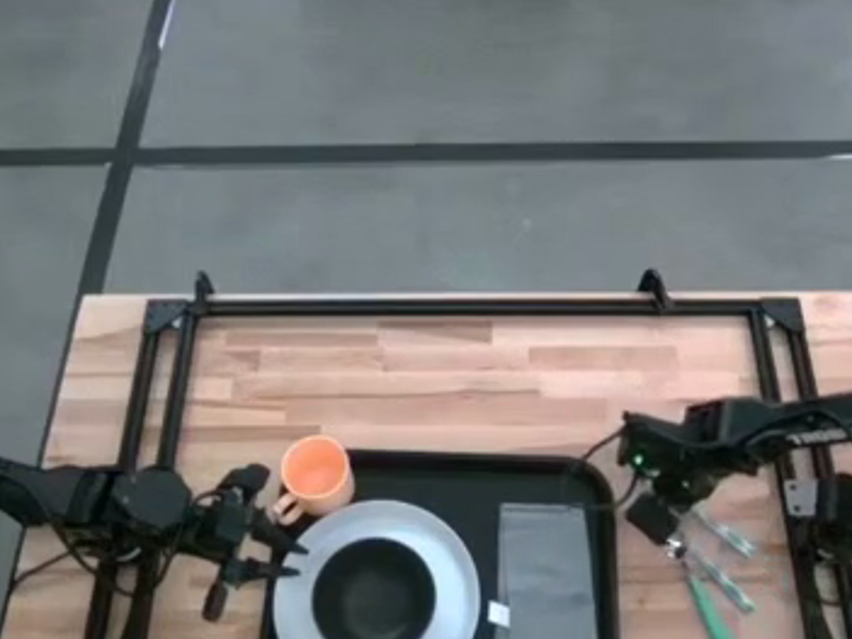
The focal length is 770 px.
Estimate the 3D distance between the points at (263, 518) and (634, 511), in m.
0.456
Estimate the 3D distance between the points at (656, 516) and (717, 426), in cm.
18.6
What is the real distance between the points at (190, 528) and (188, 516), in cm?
1.5
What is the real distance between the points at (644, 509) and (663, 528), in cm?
3.3
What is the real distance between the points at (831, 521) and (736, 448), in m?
0.192
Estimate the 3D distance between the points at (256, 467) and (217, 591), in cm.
15.4
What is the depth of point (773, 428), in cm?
78.6
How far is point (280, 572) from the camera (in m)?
0.923
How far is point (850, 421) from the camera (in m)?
0.729
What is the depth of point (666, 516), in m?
0.968
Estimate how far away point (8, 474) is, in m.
0.836
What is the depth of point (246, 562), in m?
0.893
